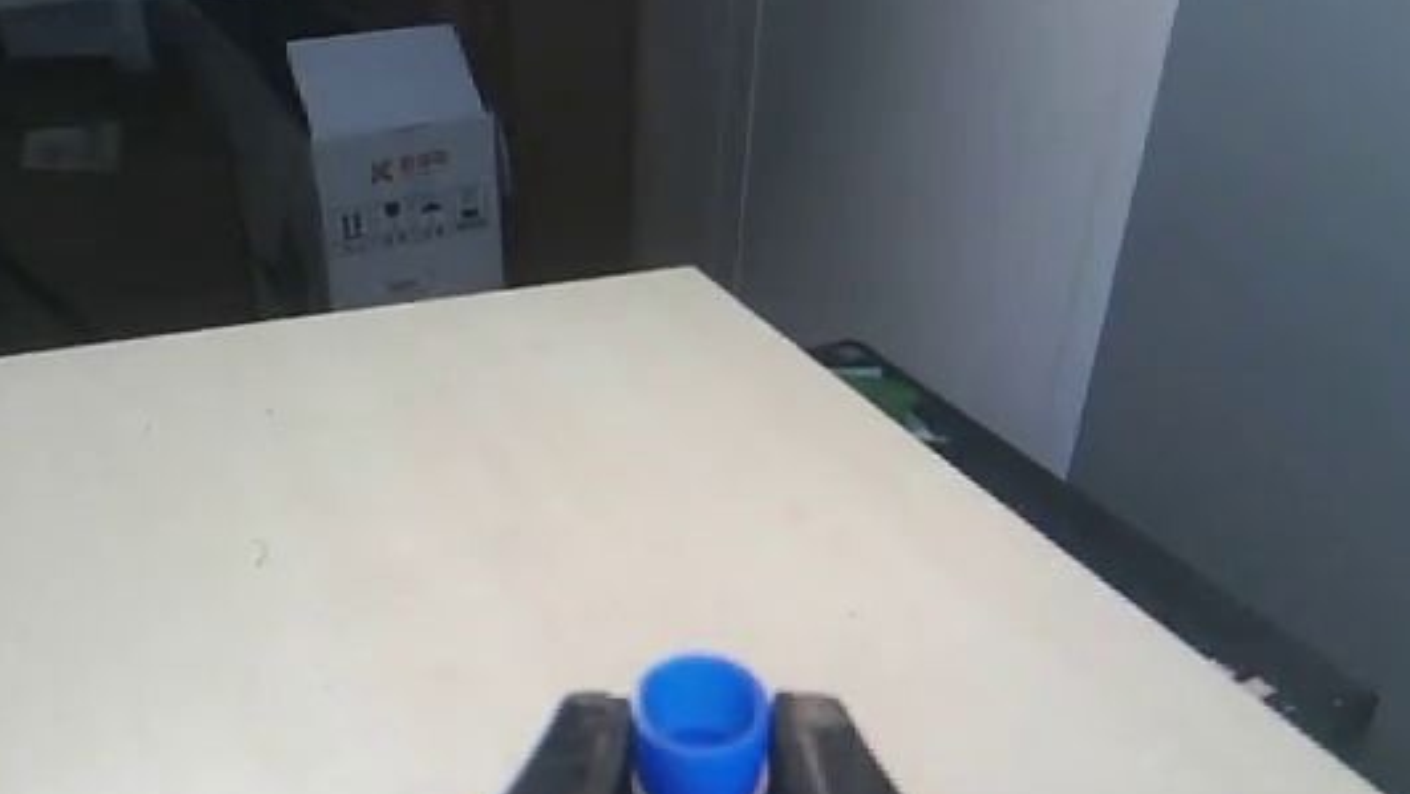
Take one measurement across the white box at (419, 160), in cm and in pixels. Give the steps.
True span ≈ 19.4 cm
Edges: (313, 178), (494, 149)
Apparent span = √((494 − 313)² + (178 − 149)²) = 183 px
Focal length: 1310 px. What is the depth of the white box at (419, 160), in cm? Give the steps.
Distance from the camera = focal length × true span / apparent span = 1310 × 19.4 / 183 = 138.9 cm
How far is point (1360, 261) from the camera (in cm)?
77.2
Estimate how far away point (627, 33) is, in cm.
162.2
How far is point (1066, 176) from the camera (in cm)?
99.2
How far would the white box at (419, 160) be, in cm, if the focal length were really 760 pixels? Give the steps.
Distance from the camera = focal length × true span / apparent span = 760 × 19.4 / 183 = 80.6 cm
